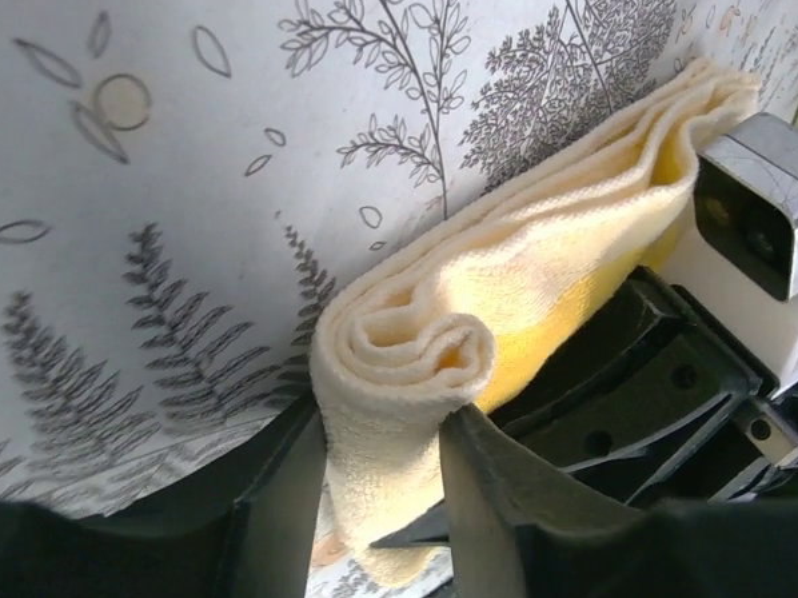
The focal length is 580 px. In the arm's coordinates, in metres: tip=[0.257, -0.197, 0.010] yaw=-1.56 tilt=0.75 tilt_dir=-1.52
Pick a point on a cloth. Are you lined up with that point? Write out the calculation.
Cloth: at (439, 331)
Where the gripper would land, going straight down: (352, 371)
Gap right in the picture ≈ 0.009 m
Gap up in the picture ≈ 0.028 m
Picture right, in the arm's axes = (cos(yaw), sin(yaw)) = (cos(-1.56), sin(-1.56)) = (0.011, -1.000)
Picture up, in the arm's axes = (-sin(yaw), cos(yaw)) = (1.000, 0.011)
Move = gap right · picture right + gap up · picture up = 0.009 · (0.011, -1.000) + 0.028 · (1.000, 0.011) = (0.028, -0.009) m
Goal = tip + move = (0.257, -0.197) + (0.028, -0.009) = (0.285, -0.206) m
Length of the move = √(0.028² + (-0.009)²) = 0.029 m
Lined up (within 0.02 m)? 0.029 ≥ 0.02, so no
